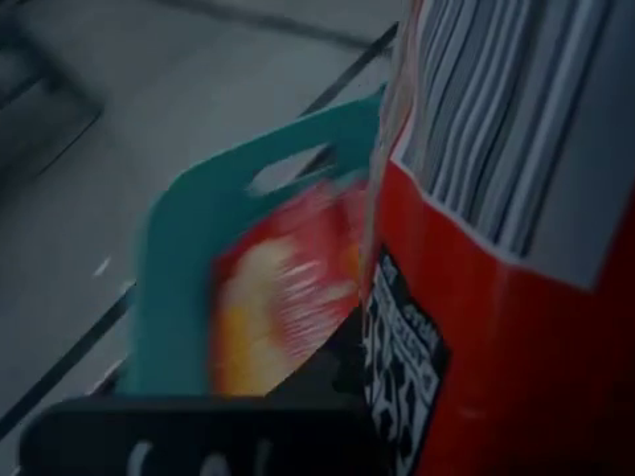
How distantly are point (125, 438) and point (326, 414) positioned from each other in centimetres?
1.6

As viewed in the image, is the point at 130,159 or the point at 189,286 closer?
the point at 189,286

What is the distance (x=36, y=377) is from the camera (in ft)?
4.57

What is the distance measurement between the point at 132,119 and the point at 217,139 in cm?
54.7

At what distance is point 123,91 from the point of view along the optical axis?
237.6 centimetres

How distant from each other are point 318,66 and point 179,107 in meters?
0.70

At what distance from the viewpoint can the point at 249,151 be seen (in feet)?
0.91

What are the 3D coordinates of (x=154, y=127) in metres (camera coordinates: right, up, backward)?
(-0.757, 0.517, -2.087)

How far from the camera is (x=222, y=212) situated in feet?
0.96

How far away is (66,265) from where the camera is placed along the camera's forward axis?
5.436 feet

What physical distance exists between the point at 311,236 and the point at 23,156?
245.0 cm

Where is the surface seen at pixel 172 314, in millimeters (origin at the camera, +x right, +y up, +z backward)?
(-79, -42, -245)

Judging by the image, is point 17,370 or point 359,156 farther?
point 17,370

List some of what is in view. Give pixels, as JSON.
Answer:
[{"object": "bag", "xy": [532, 265]}]

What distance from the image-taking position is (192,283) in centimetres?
27.1

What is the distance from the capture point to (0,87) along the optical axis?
7.994 feet

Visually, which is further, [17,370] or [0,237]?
[0,237]

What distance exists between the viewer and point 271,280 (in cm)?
24.6
